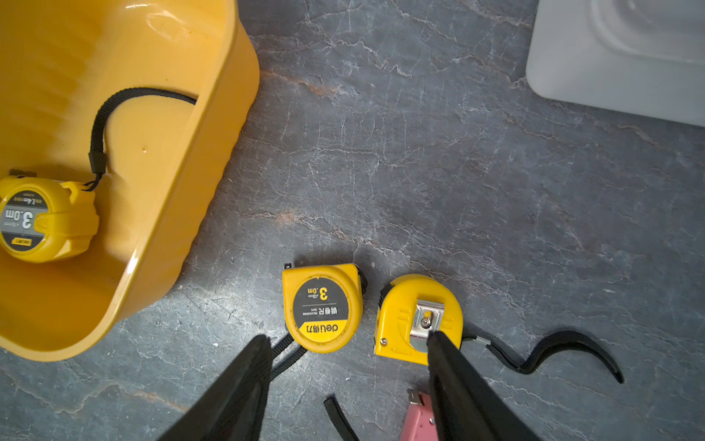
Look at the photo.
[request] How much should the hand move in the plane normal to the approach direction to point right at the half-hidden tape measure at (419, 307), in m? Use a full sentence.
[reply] It's 0.048 m to the right and 0.039 m down in the gripper's frame.
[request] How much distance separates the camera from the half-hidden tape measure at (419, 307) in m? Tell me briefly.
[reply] 0.167 m, roughly.
